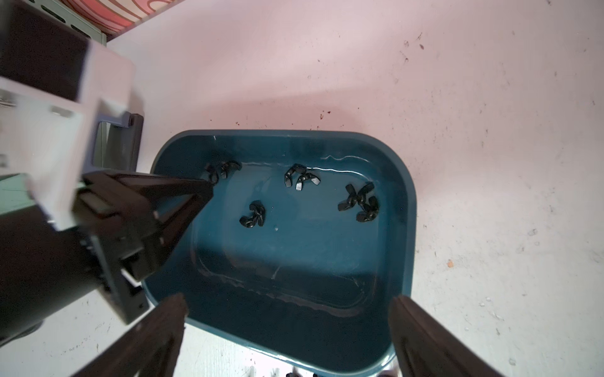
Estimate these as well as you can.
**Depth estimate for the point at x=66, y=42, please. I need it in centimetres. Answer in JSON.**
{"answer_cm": 10.4}

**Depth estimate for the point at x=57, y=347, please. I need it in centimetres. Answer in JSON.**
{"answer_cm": 34.4}

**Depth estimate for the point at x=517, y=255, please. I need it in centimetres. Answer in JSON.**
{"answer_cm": 17.5}

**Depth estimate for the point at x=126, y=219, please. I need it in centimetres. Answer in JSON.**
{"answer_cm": 12.0}

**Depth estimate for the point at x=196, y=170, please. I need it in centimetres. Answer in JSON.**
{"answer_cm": 26.6}

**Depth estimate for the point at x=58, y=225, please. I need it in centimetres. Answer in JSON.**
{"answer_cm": 11.3}

